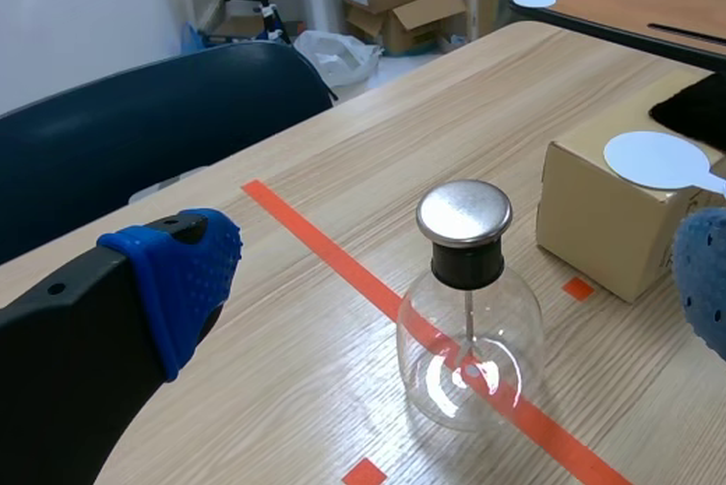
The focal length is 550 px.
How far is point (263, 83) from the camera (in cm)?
67.3
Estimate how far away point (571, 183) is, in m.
0.411
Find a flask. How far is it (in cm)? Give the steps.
Position in the image: (467, 344)
Endpoints: (399, 307), (536, 302)
Size in pixels = √((536 − 399)² + (307 − 302)²) = 137 px
Real size ≈ 8.2 cm
Distance from the camera = focal length × real size ÷ size in pixels = 550 × 8.2 ÷ 137 = 32.9 cm
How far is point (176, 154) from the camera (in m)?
0.650
